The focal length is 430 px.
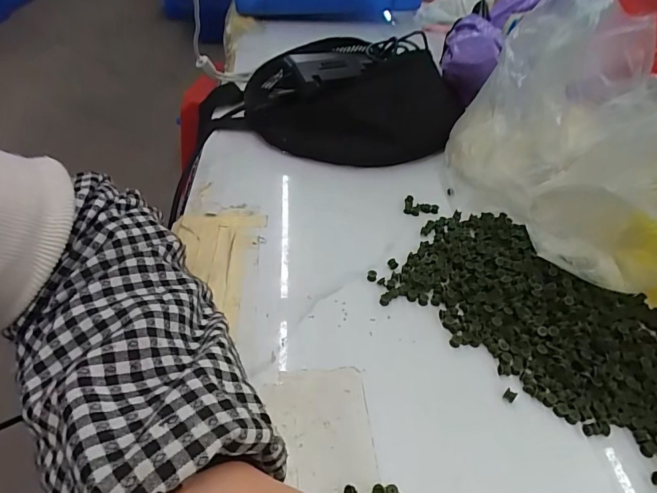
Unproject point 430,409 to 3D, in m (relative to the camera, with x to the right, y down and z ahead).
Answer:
(0.065, 0.104, 0.273)

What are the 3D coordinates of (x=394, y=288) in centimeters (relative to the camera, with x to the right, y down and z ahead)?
(5.2, 3.3, 33.6)

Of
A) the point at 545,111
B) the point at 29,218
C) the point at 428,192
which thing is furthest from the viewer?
the point at 428,192

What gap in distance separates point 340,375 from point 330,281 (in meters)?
0.080

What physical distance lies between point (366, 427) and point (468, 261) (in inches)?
6.39

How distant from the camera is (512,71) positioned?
345 mm

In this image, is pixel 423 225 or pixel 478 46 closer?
pixel 423 225

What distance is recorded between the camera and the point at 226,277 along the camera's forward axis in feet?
1.095

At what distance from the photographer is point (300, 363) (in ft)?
0.942

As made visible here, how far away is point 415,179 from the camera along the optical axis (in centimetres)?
44.1

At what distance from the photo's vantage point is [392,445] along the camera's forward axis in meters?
0.255

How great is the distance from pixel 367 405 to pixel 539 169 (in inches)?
10.26

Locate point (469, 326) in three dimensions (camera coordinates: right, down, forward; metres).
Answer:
(0.103, 0.058, 0.313)

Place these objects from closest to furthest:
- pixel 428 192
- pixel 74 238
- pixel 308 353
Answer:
pixel 74 238 → pixel 308 353 → pixel 428 192

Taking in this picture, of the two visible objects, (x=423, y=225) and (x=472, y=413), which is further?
(x=423, y=225)

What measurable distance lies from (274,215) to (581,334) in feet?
0.852

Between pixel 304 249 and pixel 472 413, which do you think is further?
pixel 304 249

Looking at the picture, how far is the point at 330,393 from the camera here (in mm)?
275

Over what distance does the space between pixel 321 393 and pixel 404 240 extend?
158mm

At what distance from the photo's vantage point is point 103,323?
8.03 inches

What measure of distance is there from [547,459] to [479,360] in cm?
7.0

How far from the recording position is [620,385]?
0.281 metres

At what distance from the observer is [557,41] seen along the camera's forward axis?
0.342 meters
